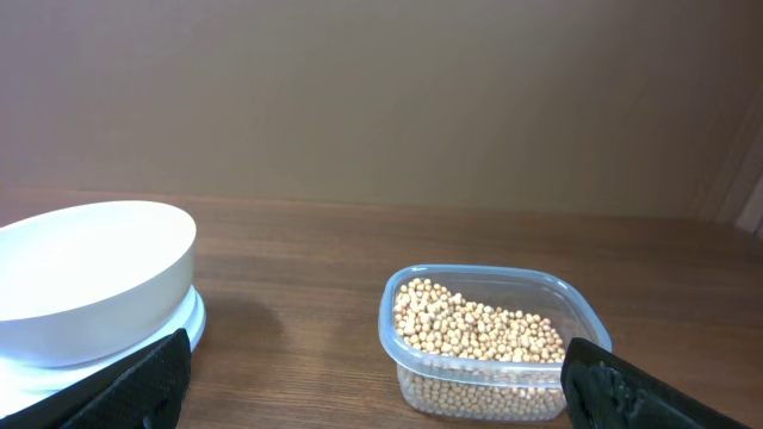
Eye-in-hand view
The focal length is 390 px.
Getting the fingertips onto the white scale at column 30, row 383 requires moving 239 mm to the left, 144 mm down and 118 mm forward.
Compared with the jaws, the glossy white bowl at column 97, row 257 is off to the left.
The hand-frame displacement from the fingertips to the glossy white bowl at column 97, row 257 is 265 mm to the left, 116 mm down and 237 mm forward.
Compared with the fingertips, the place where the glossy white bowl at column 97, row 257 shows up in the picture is higher.
